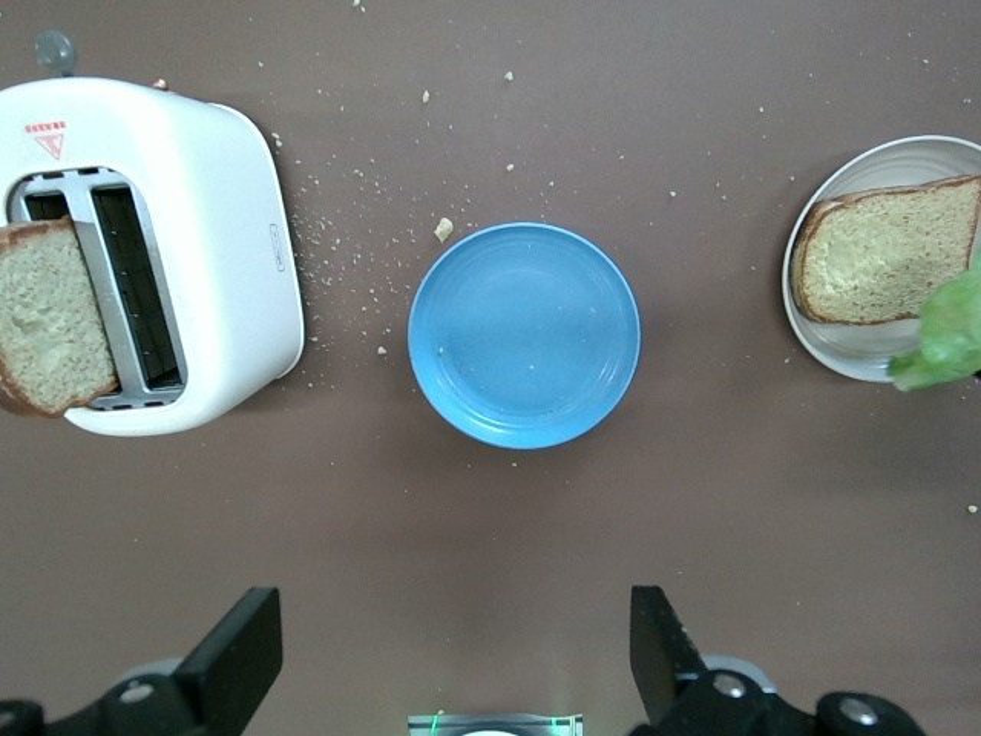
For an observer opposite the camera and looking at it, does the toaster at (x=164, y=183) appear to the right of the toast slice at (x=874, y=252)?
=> yes
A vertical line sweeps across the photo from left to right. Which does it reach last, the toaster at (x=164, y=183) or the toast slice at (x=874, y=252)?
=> the toast slice
